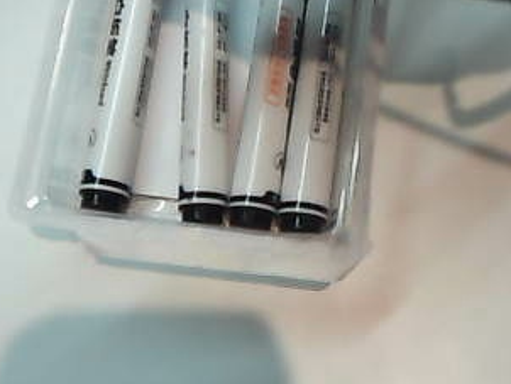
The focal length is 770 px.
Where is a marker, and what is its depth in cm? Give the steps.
Pixel: (114, 141)
Endpoints: (111, 7), (160, 16)
Apparent size = √((160 - 111)² + (16 - 7)²) = 50 px
True size ≈ 1.6 cm
Distance = focal length · true size / apparent size = 770 · 1.6 / 50 = 24.6 cm
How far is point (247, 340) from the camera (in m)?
0.236
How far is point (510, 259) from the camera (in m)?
0.241
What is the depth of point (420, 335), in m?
0.235
